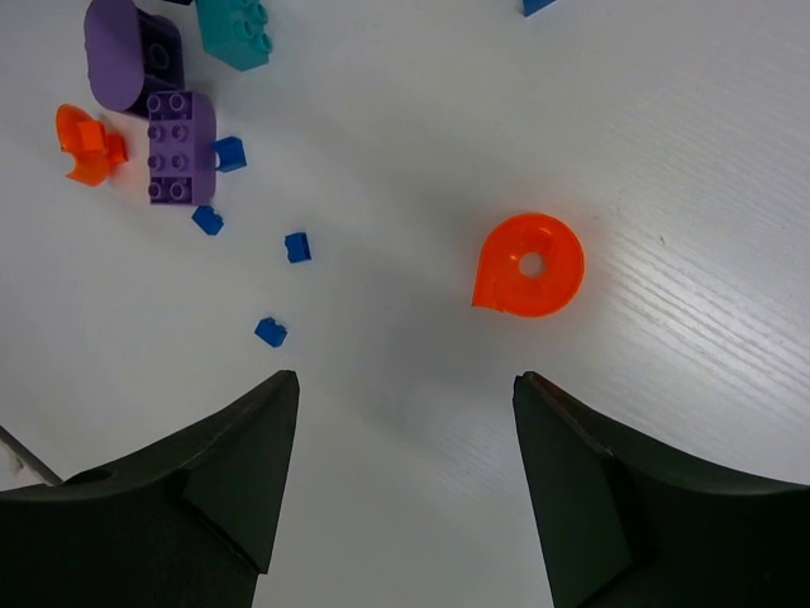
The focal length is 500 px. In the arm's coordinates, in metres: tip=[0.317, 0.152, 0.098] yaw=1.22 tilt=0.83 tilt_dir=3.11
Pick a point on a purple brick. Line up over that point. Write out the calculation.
Purple brick: at (181, 132)
Where the gripper would land: (476, 335)
Offset right in the picture ≈ -0.159 m
Offset up in the picture ≈ 0.108 m
Picture right, in the arm's axes = (cos(yaw), sin(yaw)) = (cos(1.22), sin(1.22)) = (0.344, 0.939)
Picture up, in the arm's axes = (-sin(yaw), cos(yaw)) = (-0.939, 0.344)
Move = offset right * picture right + offset up * picture up = -0.159 * (0.344, 0.939) + 0.108 * (-0.939, 0.344) = (-0.156, -0.112) m
New position = tip + move = (0.317, 0.152) + (-0.156, -0.112) = (0.161, 0.040) m
Distance to move = sqrt((-0.156)^2 + (-0.112)^2) = 0.192 m
Lined up already (within 0.02 m)? 0.192 >= 0.02, so no
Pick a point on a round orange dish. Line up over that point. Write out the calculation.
Round orange dish: at (519, 291)
Where the gripper would land: (476, 335)
Offset right in the picture ≈ 0.022 m
Offset up in the picture ≈ 0.023 m
Picture right, in the arm's axes = (cos(yaw), sin(yaw)) = (cos(1.22), sin(1.22)) = (0.344, 0.939)
Picture up, in the arm's axes = (-sin(yaw), cos(yaw)) = (-0.939, 0.344)
Move = offset right * picture right + offset up * picture up = 0.022 * (0.344, 0.939) + 0.023 * (-0.939, 0.344) = (-0.014, 0.029) m
New position = tip + move = (0.317, 0.152) + (-0.014, 0.029) = (0.303, 0.181) m
Distance to move = sqrt((-0.014)^2 + 0.029^2) = 0.032 m
Lined up already (within 0.02 m)? 0.032 >= 0.02, so no
